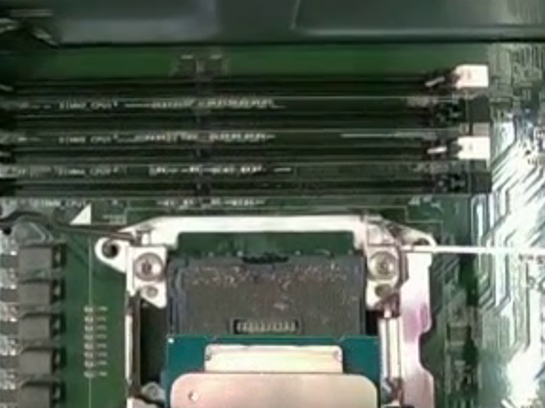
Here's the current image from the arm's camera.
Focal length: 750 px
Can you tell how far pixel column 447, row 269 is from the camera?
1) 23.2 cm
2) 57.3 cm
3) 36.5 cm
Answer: 1
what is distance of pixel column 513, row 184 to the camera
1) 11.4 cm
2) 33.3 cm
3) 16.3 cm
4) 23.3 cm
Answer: 4
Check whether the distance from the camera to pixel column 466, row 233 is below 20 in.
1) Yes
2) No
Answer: 1
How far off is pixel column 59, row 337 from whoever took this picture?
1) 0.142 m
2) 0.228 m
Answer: 2
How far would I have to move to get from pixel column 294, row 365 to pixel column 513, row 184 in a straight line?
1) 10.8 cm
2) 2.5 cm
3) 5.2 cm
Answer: 1
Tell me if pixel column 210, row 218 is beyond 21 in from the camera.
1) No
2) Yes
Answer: 1
